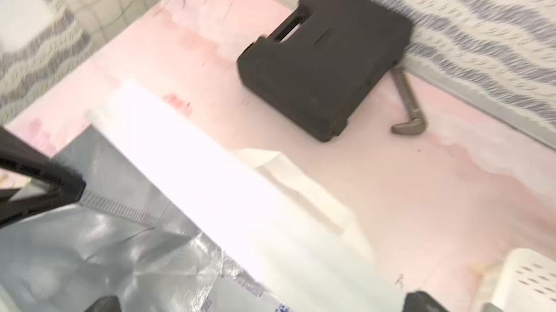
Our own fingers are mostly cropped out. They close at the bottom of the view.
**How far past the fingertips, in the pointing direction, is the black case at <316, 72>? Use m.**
0.385 meters

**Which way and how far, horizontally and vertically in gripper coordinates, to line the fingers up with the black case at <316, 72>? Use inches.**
3.2 inches right; 1.5 inches down

